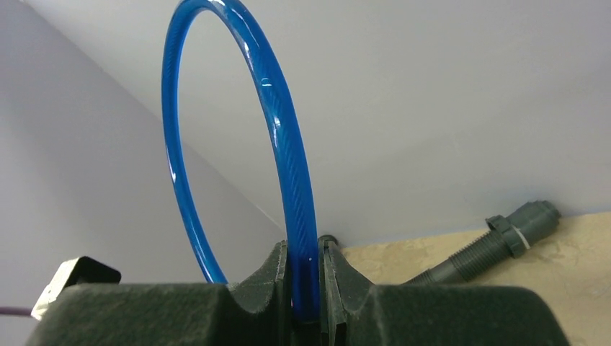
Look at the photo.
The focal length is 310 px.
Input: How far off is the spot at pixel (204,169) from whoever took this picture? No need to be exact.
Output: 80 cm
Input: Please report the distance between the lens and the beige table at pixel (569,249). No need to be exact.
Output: 43 cm
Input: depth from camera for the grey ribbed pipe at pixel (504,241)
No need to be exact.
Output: 45 cm
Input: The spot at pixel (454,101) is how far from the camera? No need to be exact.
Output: 42 cm
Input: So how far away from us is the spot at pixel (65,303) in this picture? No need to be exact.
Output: 3 cm
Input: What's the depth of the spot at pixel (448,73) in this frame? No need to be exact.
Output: 40 cm
